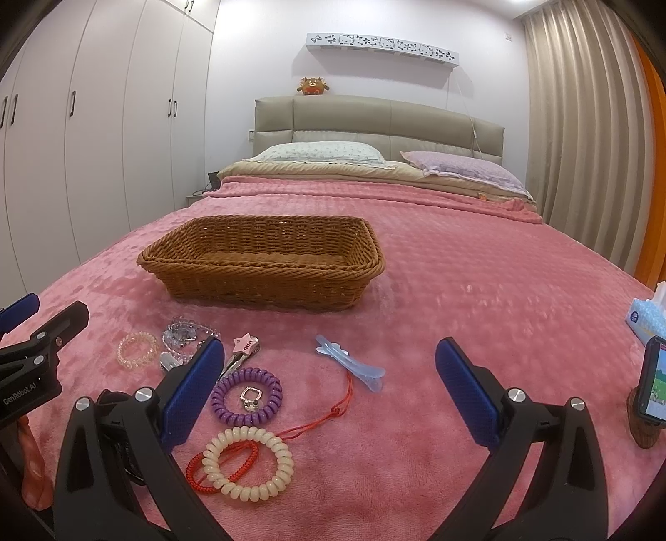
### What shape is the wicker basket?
The wicker basket is rectangular.

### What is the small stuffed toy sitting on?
The small stuffed toy is sitting on top of the headboard.

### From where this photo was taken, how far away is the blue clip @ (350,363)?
Looks like 20.0cm.

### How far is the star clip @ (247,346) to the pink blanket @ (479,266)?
It comes to 39.5cm.

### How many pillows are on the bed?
There are two pillows on the bed.

